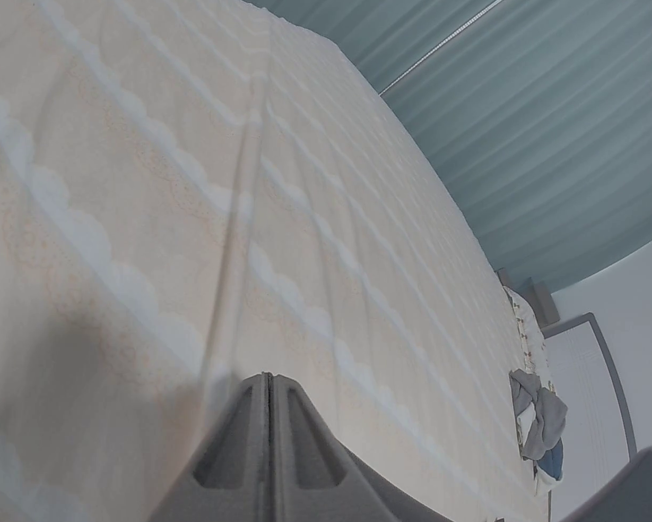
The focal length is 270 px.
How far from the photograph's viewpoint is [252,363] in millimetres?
124

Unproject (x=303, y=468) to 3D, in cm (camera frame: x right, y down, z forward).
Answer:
(-0.3, 4.8, 5.6)

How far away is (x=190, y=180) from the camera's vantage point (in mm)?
137

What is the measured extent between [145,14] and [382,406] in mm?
391

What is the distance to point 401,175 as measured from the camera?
538 millimetres

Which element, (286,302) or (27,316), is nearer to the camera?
(27,316)

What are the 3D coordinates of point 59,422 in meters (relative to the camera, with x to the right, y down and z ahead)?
(-0.080, 0.054, 0.054)

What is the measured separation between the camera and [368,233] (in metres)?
0.288

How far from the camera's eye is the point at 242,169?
173 millimetres

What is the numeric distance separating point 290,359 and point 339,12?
159.6cm

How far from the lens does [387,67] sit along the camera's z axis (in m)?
1.187

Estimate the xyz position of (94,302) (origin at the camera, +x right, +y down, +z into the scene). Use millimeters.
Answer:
(-83, 17, 77)

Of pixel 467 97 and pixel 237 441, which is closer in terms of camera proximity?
pixel 237 441

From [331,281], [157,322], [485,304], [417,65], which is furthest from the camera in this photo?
[417,65]

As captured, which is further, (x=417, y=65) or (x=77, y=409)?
(x=417, y=65)

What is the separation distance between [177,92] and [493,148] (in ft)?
5.193

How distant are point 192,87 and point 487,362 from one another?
0.631 m

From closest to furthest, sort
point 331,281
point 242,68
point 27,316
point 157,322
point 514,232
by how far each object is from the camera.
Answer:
point 27,316 < point 157,322 < point 331,281 < point 242,68 < point 514,232

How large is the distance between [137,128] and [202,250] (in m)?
0.083

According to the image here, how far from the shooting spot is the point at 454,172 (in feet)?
4.655

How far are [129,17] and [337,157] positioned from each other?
0.263 meters

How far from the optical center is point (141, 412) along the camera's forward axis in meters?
0.077

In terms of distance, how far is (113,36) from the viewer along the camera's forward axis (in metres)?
0.124
